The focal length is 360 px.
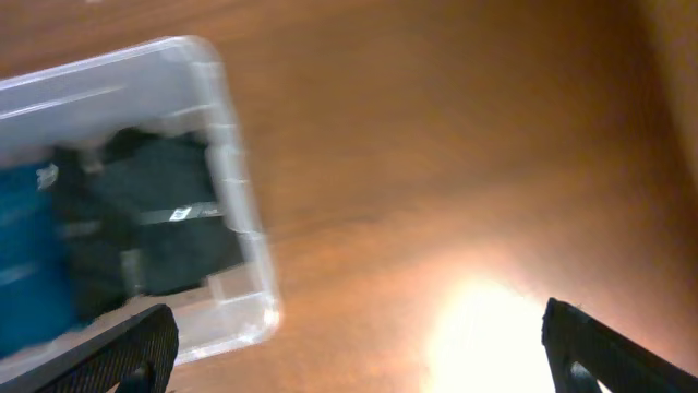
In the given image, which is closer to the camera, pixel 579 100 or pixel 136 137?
pixel 136 137

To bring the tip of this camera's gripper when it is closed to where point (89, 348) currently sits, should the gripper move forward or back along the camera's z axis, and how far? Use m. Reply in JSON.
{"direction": "back", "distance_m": 0.025}

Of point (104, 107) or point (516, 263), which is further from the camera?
point (516, 263)

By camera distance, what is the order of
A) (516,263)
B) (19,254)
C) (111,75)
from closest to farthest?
(111,75) < (19,254) < (516,263)

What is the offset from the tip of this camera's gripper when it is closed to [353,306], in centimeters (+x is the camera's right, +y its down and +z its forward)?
(1.0, 10.5, 35.0)

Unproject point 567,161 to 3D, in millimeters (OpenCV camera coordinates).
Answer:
(291, -45, 461)

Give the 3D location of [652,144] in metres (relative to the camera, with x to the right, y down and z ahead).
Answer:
(0.409, -0.067, 0.466)

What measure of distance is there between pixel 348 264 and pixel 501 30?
0.364 meters

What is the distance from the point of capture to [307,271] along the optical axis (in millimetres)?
444

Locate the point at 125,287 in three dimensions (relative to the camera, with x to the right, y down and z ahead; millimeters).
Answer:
(-239, 101, 382)

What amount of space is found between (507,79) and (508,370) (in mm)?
377

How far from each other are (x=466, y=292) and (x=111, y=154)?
0.448m

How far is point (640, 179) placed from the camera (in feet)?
1.525

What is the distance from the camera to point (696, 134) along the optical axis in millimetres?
467

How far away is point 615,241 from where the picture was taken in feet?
1.511

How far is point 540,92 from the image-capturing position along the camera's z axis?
1.514ft

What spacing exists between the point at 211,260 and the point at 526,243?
1.272ft

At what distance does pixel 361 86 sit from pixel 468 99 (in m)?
0.139

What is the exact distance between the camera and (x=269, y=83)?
1.469 ft

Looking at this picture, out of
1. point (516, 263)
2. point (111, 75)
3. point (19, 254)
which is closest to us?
point (111, 75)

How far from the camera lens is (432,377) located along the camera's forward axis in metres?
0.447

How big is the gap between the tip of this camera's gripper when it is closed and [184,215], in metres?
0.339

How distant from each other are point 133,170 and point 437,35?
40.1 centimetres

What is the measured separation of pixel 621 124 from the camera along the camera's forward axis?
1.527 ft

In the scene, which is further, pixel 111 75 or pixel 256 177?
pixel 256 177

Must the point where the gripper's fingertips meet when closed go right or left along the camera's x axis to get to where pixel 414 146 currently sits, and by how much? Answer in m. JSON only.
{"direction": "right", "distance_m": 0.089}

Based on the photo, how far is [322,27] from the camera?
1.484ft
